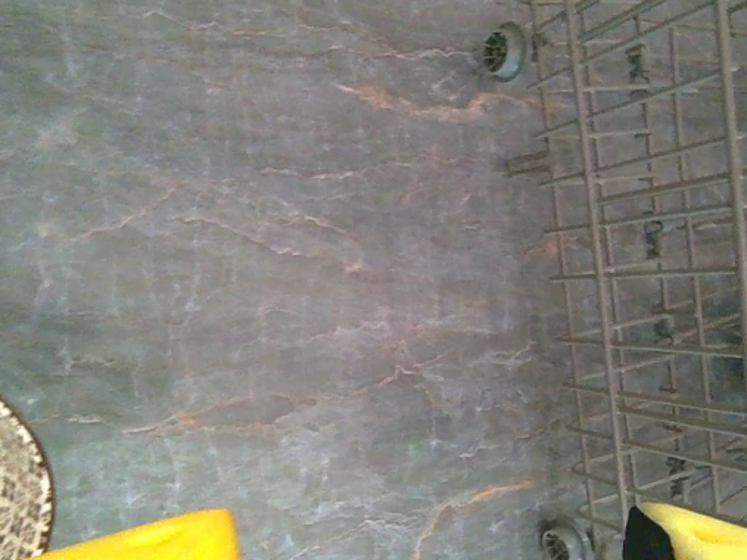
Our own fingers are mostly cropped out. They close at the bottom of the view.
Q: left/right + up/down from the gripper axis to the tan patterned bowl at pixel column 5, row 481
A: 16.5 centimetres to the left, 8.2 centimetres down.
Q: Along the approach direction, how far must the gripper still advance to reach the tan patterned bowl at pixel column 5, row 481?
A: Approx. 10.3 centimetres.
